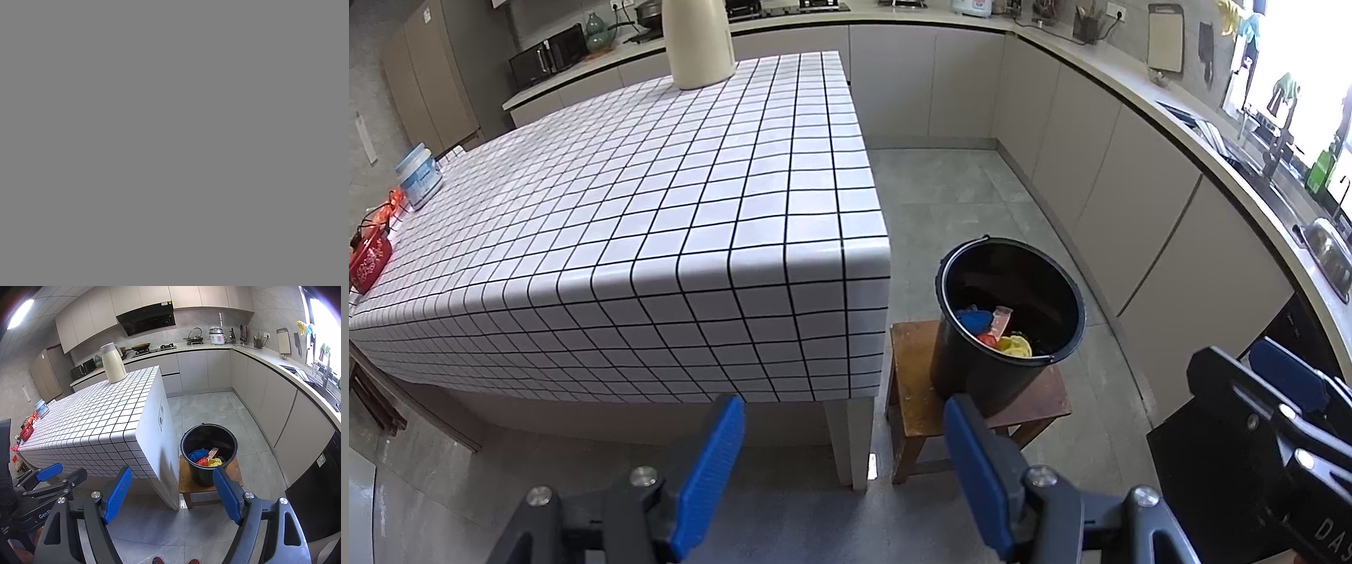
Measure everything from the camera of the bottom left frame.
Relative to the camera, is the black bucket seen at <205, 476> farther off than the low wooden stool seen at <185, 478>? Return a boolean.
False
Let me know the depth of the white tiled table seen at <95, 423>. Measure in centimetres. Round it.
The white tiled table seen at <95, 423> sits about 43 cm away.
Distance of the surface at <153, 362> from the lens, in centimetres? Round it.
Maybe 176 cm.
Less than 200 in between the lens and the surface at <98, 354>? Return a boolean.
True
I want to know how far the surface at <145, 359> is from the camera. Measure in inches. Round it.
That's 68 in.
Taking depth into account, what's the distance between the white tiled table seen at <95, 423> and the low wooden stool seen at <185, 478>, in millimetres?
Roughly 530 mm in a straight line.
